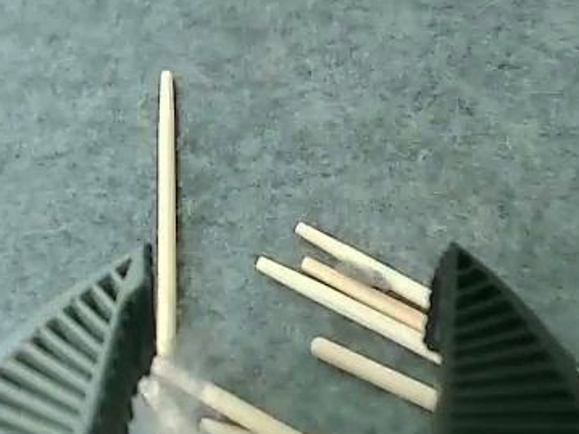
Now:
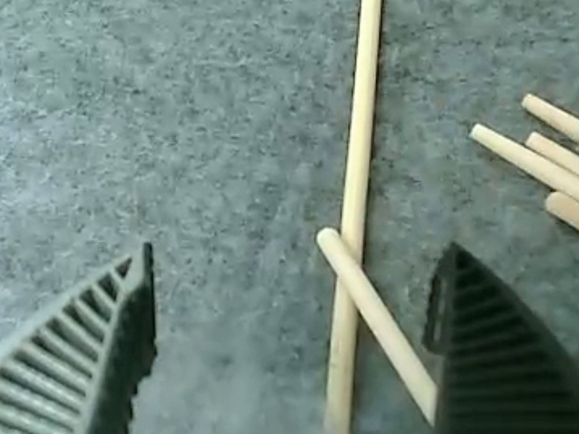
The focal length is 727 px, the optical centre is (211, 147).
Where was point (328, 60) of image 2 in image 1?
[136, 217]
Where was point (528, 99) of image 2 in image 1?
[300, 227]
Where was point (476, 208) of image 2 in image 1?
[270, 330]
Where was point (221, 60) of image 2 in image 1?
[45, 228]
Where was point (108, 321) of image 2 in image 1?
on the gripper
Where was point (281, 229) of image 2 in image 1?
hidden
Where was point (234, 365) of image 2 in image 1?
out of view
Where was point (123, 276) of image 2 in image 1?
on the gripper
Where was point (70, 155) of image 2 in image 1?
out of view
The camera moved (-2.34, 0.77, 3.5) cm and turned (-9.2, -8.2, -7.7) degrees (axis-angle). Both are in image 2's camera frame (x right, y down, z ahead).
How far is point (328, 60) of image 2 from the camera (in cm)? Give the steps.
Match in image 1: (136, 217)
Lens distortion: small
Corrected for the turn = (136, 217) rotated by (9.2, 8.2, 7.7) degrees = (239, 96)
Shift in x = 239 - 328 = -89 px
Pixels from centre = 239 - 211 = 28 px
Depth = (focal length × move right - pixels from centre × move ahead) / shift = (727 × (-2.34) - 28 × 3.5) / (-89) = (-1701.18 - 98) / (-89) = -1799.18 / (-89) = 20.2 cm
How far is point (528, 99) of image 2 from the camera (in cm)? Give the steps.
Match in image 1: (300, 227)
Lens distortion: small
Corrected for the turn = (300, 227) rotated by (9.2, 8.2, 7.7) degrees = (403, 129)
Shift in x = 403 - 528 = -125 px
Pixels from centre = 403 - 211 = 192 px
Depth = (focal length × move right - pixels from centre × move ahead) / shift = (727 × (-2.34) - 192 × 3.5) / (-125) = (-1701.18 - 672) / (-125) = -2373.18 / (-125) = 19.0 cm
